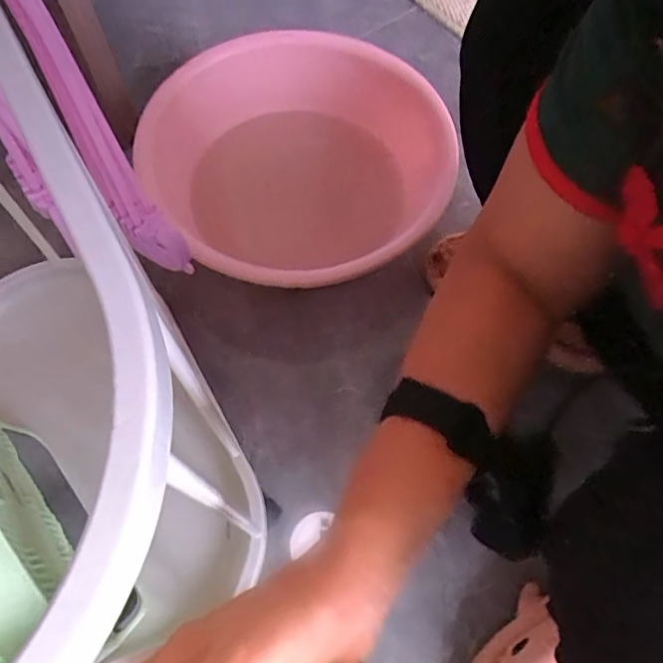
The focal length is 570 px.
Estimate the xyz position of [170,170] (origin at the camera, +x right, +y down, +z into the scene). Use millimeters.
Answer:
(-211, -211, 743)

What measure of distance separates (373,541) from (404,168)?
0.595 metres

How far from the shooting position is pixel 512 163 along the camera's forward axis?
0.332 metres

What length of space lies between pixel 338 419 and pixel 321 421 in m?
0.020

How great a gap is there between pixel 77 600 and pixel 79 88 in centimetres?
30.8

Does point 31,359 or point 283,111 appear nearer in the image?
point 31,359

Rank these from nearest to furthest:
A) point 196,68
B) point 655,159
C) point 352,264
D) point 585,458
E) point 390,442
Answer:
point 655,159 → point 390,442 → point 585,458 → point 352,264 → point 196,68

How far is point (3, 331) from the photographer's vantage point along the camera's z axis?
62.6 cm

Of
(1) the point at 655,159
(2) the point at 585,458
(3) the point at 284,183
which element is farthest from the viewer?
(3) the point at 284,183

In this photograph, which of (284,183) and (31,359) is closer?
(31,359)

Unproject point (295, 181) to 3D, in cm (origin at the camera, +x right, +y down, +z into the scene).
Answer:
(-5.4, -22.3, 84.0)

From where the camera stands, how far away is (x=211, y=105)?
2.424 ft

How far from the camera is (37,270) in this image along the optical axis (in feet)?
2.072

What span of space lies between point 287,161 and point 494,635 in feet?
2.140

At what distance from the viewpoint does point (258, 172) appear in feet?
2.699

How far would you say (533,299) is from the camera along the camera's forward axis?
327 millimetres

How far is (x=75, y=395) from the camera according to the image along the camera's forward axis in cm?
61.0

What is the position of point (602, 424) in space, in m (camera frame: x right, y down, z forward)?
(0.164, 0.056, 0.341)

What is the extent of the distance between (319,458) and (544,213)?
15.18 inches

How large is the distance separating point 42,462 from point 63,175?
45.1 cm

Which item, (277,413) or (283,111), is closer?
(277,413)

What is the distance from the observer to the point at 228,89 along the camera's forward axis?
75.2cm

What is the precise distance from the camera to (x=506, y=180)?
1.095 feet
